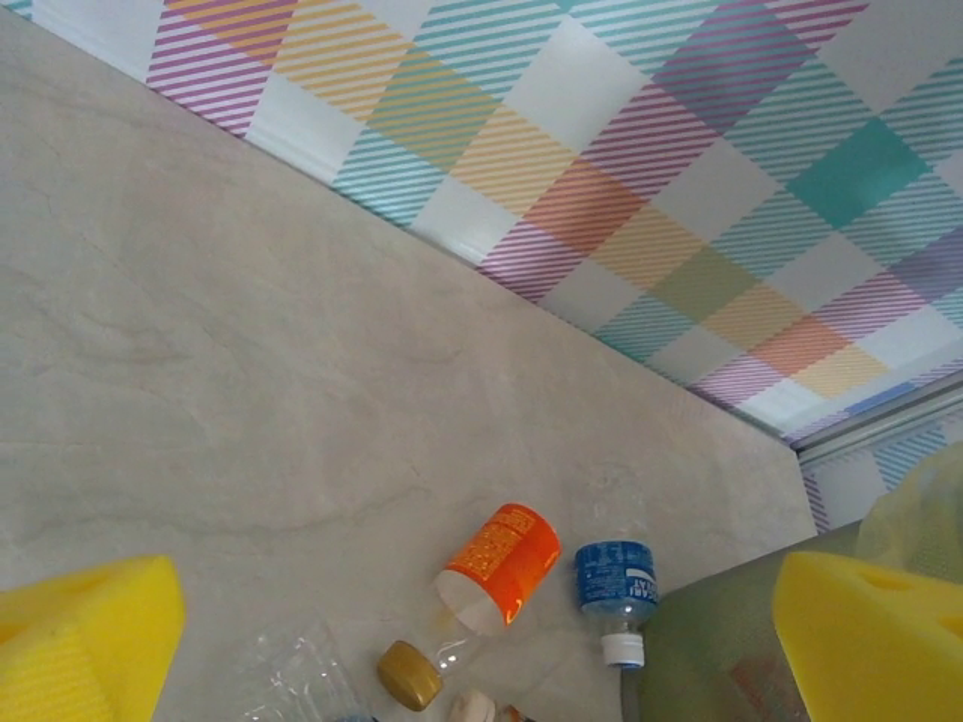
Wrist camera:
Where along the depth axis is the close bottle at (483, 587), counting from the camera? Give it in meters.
The z-distance from the camera to the close bottle at (483, 587) is 0.387 m.
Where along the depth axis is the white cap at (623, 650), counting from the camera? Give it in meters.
The z-distance from the camera to the white cap at (623, 650) is 0.447 m.
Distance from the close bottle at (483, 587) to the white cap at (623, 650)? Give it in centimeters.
The distance from the white cap at (623, 650) to the close bottle at (483, 587) is 14.3 cm.
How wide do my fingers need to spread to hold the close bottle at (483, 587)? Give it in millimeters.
Side to side, the width of the close bottle at (483, 587) is about 56 mm.
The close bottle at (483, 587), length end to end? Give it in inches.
The estimate for the length of the close bottle at (483, 587) is 6.0 in.
